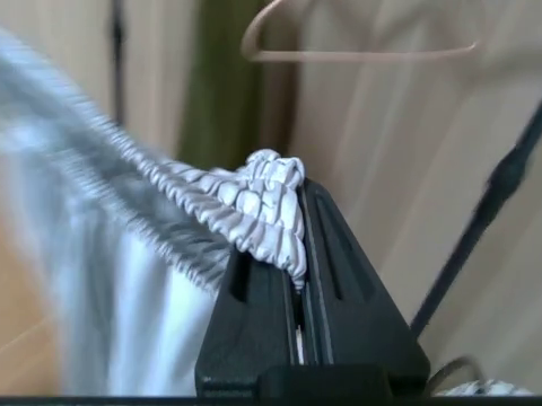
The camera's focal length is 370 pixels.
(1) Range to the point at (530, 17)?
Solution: Approx. 22.3 inches.
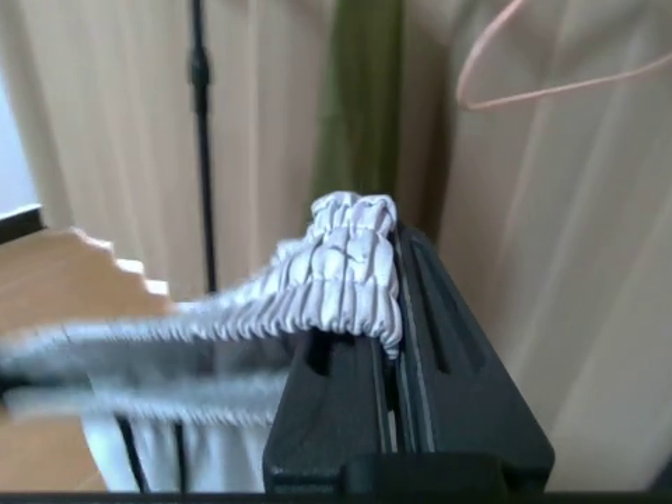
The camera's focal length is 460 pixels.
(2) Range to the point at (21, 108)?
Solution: Approx. 45.6 inches.
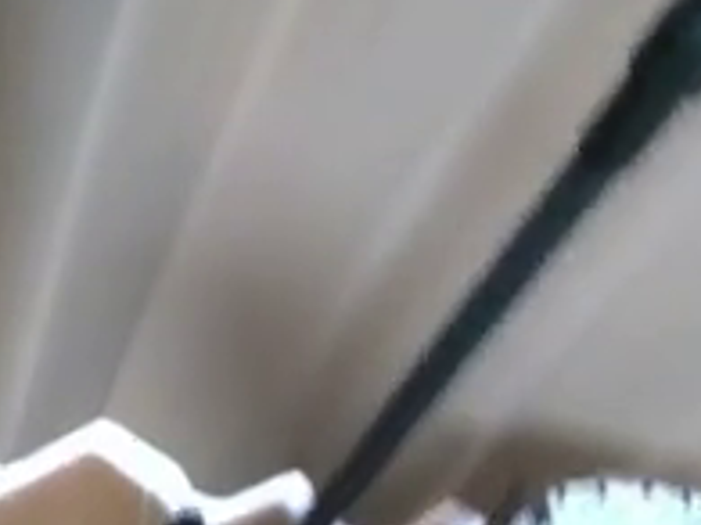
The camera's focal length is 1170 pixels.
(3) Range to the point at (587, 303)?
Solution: Approx. 34.4 inches.
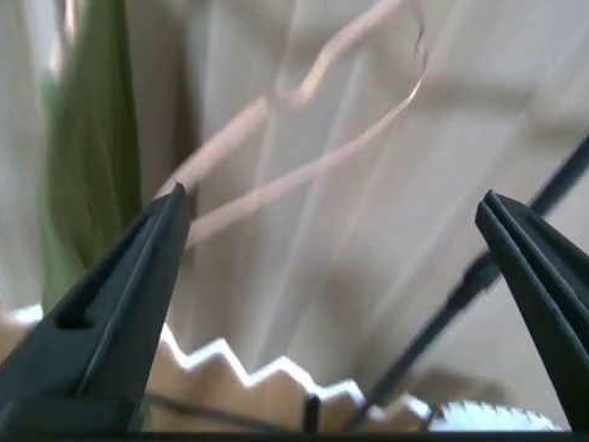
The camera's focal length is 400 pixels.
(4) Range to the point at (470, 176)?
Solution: Approx. 28.0 inches.
